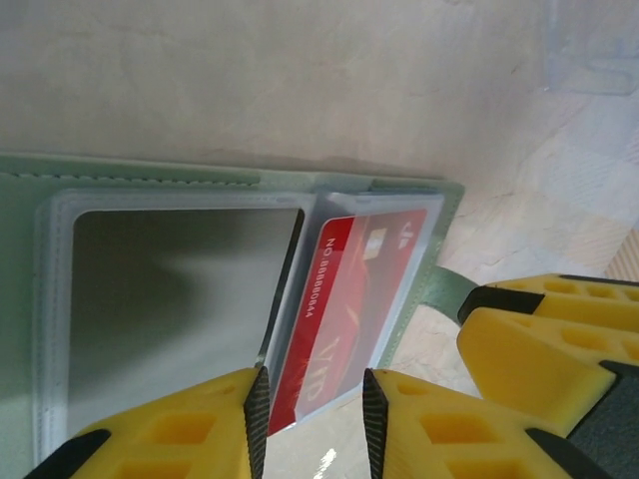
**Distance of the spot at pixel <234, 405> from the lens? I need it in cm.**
6.9 cm.

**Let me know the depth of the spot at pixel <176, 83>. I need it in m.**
0.077 m.

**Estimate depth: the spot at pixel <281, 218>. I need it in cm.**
10.2 cm.

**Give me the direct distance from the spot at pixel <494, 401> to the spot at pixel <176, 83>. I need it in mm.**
112 mm.

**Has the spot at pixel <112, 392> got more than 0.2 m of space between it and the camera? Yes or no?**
No.

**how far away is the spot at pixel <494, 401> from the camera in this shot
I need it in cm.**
10.7 cm.

